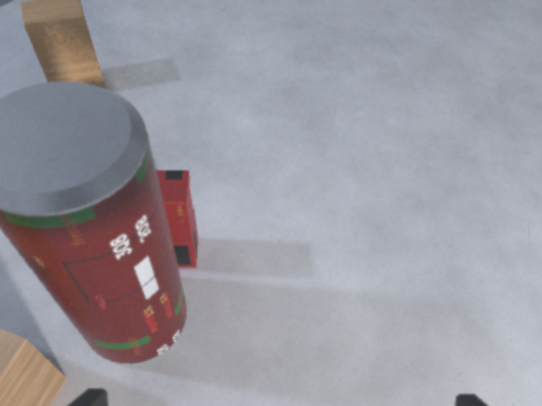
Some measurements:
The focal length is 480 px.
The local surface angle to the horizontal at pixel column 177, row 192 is 1 degree.
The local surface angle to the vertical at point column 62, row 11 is 88 degrees.
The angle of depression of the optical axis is 53 degrees.
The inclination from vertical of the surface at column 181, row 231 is 0 degrees.
